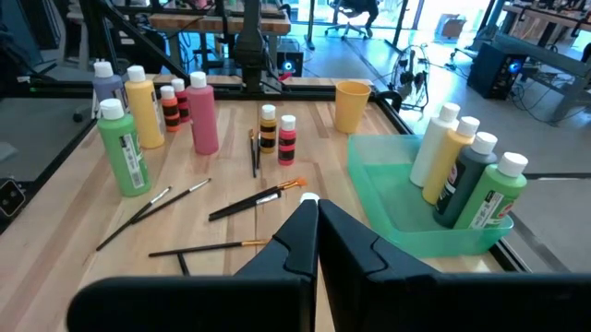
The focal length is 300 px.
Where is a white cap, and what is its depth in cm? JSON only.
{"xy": [513, 161], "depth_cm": 36.9}
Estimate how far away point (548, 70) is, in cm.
308.6
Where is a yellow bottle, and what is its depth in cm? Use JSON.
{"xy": [458, 138], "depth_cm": 46.1}
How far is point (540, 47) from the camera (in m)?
2.830
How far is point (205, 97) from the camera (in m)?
0.543
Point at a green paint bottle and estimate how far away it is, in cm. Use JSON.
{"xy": [117, 129], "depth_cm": 43.0}
